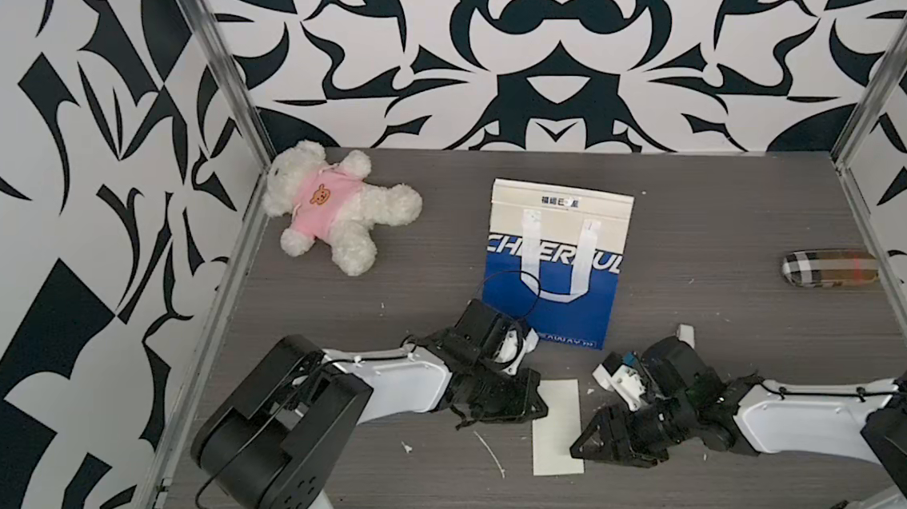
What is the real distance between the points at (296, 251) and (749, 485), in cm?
79.4
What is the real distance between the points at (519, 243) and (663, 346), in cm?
24.8
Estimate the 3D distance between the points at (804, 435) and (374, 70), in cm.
90.9
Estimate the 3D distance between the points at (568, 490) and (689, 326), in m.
0.314
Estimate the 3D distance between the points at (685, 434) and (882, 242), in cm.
66.6
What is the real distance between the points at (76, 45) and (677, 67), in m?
0.911
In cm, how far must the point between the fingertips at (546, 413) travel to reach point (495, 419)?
9.9
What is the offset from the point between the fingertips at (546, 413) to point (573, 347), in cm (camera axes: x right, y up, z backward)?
4.3, 8.7, -4.1
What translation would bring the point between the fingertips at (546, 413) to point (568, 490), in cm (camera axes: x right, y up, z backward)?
2.8, -8.6, 5.9
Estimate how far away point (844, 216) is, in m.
1.158
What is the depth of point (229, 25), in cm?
102.0
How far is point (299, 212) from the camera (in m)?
1.068
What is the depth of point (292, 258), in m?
1.036
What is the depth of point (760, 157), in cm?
128.5
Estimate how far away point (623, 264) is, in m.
0.856
